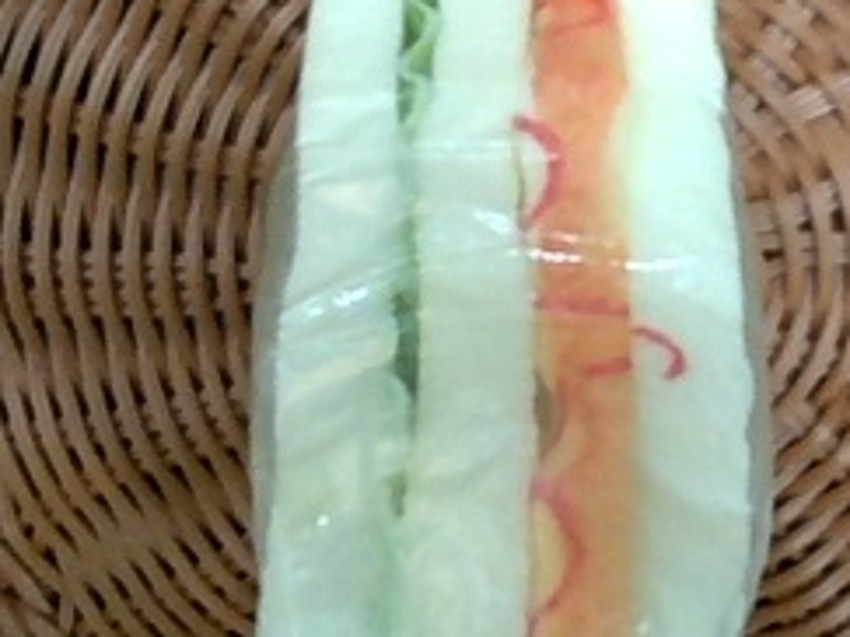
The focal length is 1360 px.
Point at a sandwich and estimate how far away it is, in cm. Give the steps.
Position in the image: (515, 358)
Edges: (255, 420), (762, 433)
Size in pixels = sqrt((762 - 255)**2 + (433 - 420)**2) = 507 px
Real size ~ 5.1 cm
Depth = focal length * real size / size in pixels = 1360 * 5.1 / 507 = 13.7 cm
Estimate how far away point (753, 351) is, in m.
0.144
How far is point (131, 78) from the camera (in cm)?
21.0
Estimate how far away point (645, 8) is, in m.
0.152
